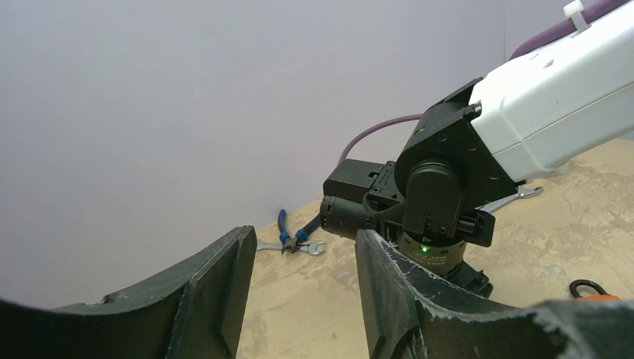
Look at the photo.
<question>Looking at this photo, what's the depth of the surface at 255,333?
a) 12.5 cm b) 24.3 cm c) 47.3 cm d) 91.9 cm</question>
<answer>c</answer>
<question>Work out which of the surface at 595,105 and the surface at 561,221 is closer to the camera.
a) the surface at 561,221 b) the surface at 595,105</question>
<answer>b</answer>
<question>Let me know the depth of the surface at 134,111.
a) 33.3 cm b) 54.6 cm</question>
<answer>b</answer>
